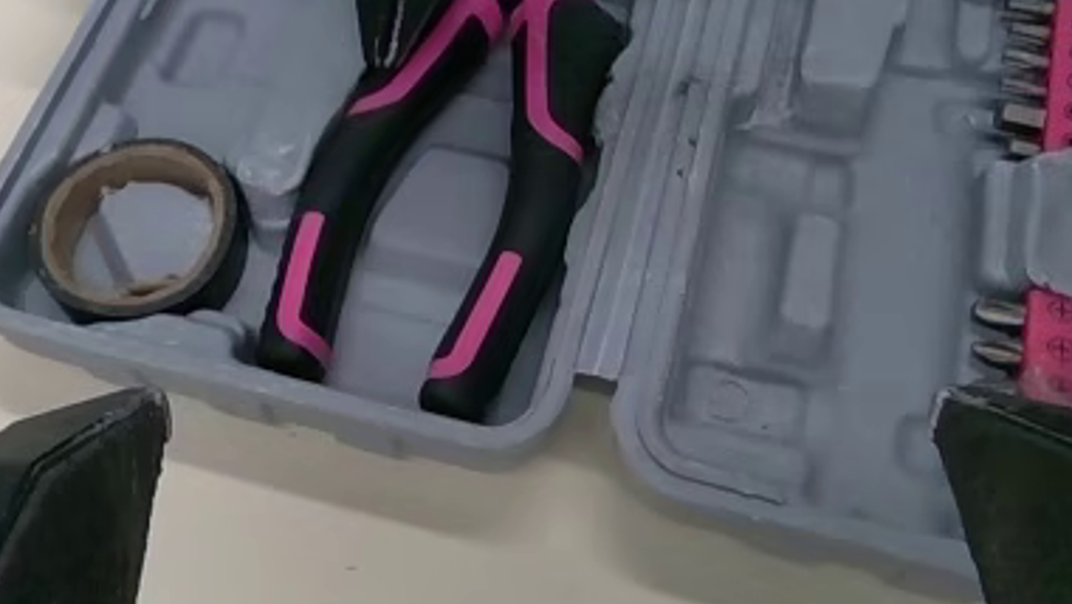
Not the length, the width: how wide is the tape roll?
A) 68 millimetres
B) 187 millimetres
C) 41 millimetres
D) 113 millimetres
C
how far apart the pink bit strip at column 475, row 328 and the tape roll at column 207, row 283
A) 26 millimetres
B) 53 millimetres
B
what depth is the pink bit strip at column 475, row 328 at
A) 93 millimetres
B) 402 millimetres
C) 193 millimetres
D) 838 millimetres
C
